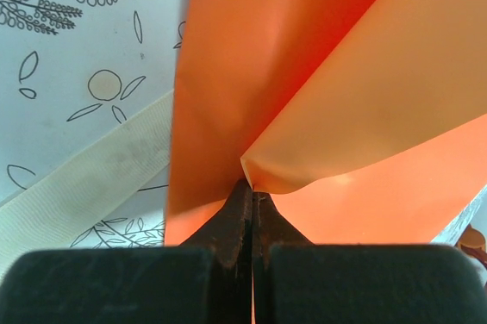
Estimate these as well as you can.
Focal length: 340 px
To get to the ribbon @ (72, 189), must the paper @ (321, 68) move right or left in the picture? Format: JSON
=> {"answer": "left"}
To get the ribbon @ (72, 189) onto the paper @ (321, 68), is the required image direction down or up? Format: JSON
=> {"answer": "up"}
